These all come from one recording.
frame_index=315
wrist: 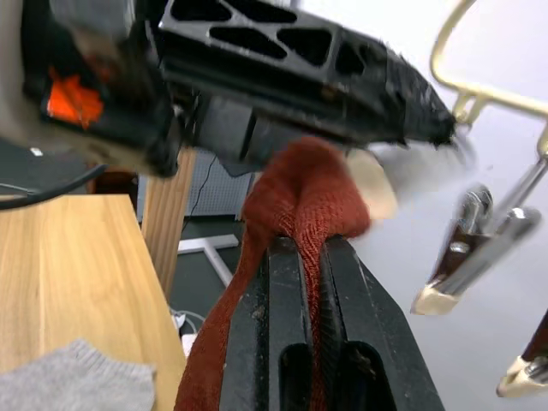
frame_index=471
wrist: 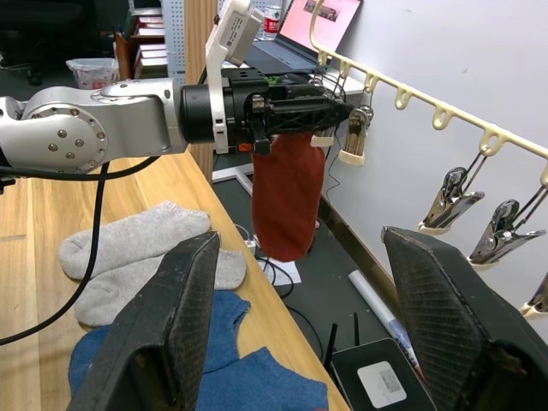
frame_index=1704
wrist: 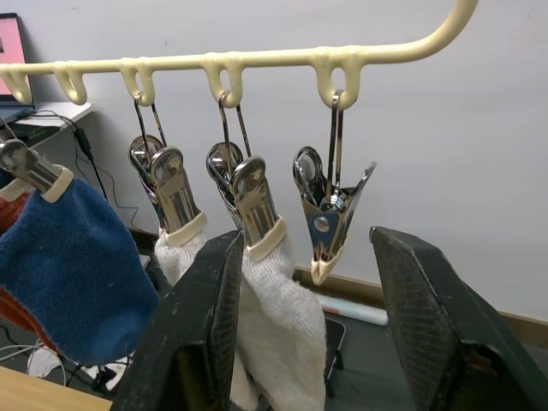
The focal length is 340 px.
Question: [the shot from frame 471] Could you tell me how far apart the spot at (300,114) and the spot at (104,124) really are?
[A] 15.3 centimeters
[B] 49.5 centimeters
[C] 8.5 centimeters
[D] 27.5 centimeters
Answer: A

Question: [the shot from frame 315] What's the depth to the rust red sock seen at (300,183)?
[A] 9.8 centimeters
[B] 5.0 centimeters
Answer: A

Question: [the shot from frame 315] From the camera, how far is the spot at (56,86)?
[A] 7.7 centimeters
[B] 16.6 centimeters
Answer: A

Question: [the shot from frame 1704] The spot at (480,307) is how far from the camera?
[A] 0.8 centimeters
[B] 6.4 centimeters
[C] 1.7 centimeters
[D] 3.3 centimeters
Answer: B

